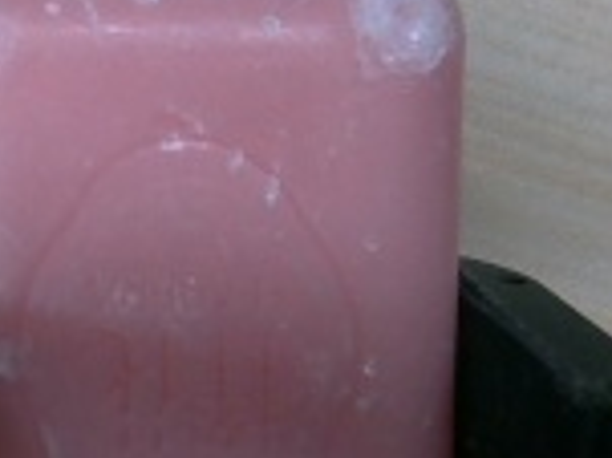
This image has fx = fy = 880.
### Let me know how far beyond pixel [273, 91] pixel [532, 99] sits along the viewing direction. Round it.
Just about 2 inches.

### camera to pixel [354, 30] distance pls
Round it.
I'd estimate 3 inches.

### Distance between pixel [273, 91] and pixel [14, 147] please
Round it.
Estimated: 1 inch.

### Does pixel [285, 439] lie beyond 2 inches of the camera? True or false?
true

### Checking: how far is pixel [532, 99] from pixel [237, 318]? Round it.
Around 3 inches.

